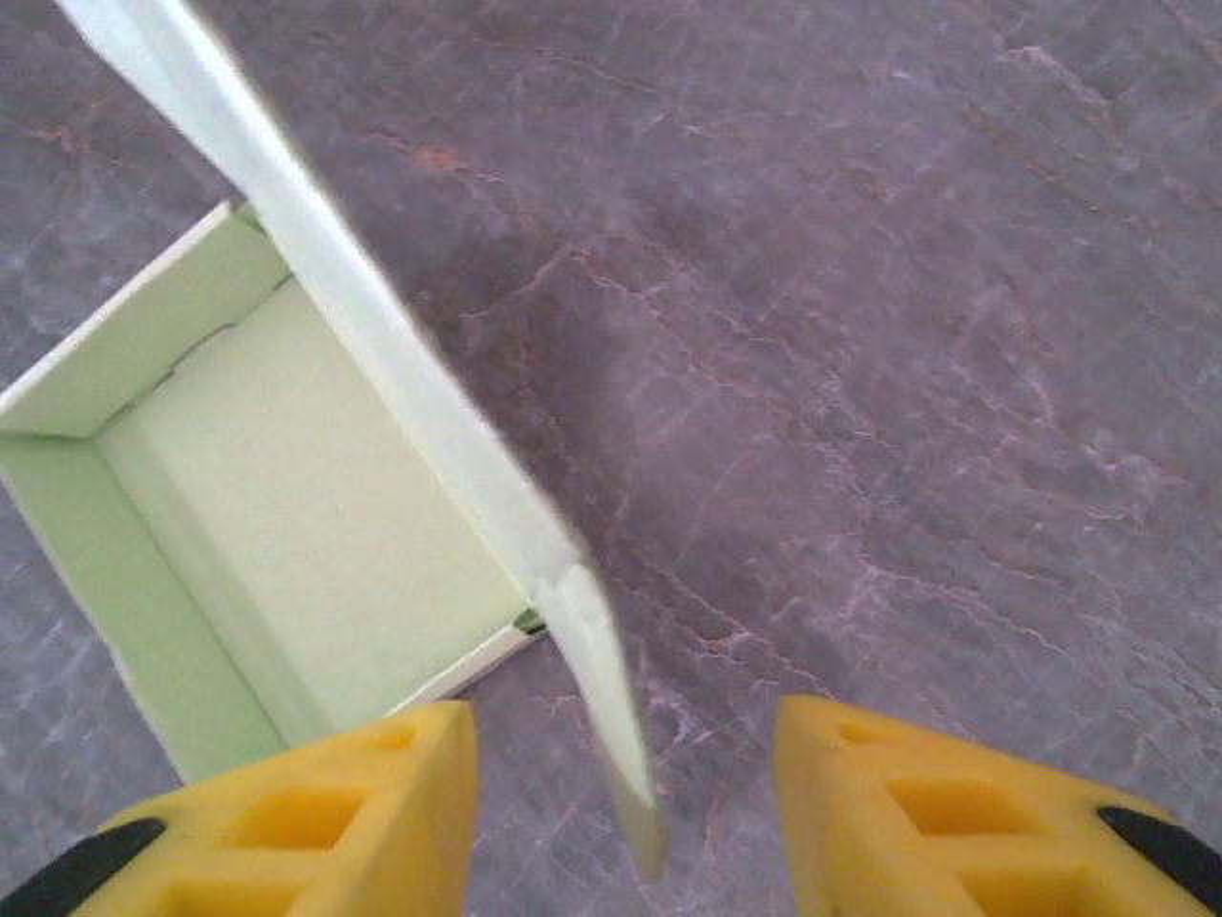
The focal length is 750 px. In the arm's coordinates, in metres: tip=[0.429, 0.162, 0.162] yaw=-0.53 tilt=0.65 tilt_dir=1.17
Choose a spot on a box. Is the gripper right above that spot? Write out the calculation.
Box: at (287, 583)
Spot straight below the gripper: (666, 650)
Gap right in the picture ~ -0.126 m
Gap up in the picture ~ 0.021 m
Picture right, in the arm's axes = (cos(yaw), sin(yaw)) = (cos(-0.53), sin(-0.53)) = (0.863, -0.506)
Picture up, in the arm's axes = (-sin(yaw), cos(yaw)) = (0.506, 0.863)
Move = gap right * picture right + gap up * picture up = -0.126 * (0.863, -0.506) + 0.021 * (0.506, 0.863) = (-0.098, 0.082) m
Target = tip + move = (0.429, 0.162) + (-0.098, 0.082) = (0.331, 0.244) m
Length of the move = sqrt((-0.098)**2 + 0.082**2) = 0.128 m
Lined up (within 0.02 m)? 0.128 >= 0.02, so no
